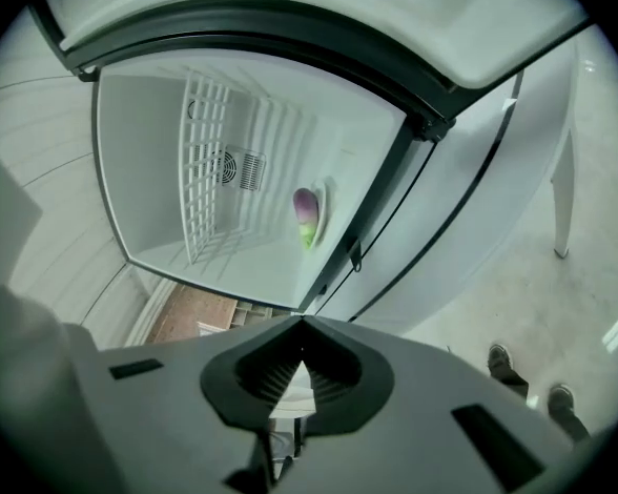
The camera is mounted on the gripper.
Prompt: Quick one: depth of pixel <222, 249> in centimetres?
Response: 36.1

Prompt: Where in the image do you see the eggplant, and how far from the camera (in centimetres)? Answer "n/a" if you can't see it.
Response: <306, 208>, 27.8 cm

